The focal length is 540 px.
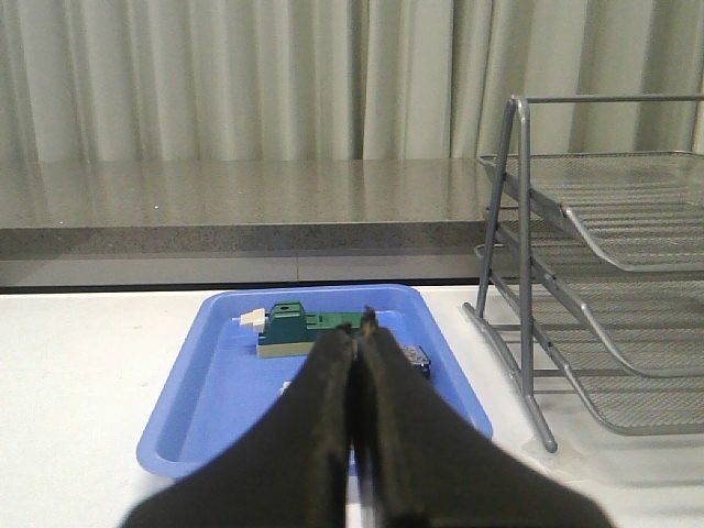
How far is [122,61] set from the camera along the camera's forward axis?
1.176 m

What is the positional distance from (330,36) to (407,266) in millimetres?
649

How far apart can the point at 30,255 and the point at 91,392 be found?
0.305 meters

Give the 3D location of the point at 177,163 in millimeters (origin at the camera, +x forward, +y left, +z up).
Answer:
(1187, 384, 167)

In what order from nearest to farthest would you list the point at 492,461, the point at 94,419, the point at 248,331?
the point at 492,461 → the point at 94,419 → the point at 248,331

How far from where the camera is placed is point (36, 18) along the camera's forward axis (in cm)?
112.0

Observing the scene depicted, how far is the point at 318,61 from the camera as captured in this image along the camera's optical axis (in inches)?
47.23

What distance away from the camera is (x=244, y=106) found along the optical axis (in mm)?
1209

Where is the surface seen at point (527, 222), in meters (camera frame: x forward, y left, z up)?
(0.458, -0.148, 0.014)

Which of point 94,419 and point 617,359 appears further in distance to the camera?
point 94,419

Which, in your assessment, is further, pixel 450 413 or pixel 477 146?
pixel 477 146

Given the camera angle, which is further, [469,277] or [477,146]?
[477,146]

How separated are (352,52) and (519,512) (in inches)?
47.39

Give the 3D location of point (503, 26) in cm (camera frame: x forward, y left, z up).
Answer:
(114.8, -31.8, 44.9)

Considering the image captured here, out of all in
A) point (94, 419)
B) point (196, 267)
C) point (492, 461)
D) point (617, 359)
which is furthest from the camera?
point (196, 267)

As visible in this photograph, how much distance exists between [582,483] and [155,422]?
1.046 ft

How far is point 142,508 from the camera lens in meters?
0.060

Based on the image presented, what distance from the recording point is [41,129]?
3.833 feet

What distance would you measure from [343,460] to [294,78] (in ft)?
3.825

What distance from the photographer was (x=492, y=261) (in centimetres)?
61.5

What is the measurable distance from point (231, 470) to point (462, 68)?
122.9 centimetres

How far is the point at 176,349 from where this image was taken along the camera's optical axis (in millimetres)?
580

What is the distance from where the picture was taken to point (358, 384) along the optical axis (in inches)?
4.32
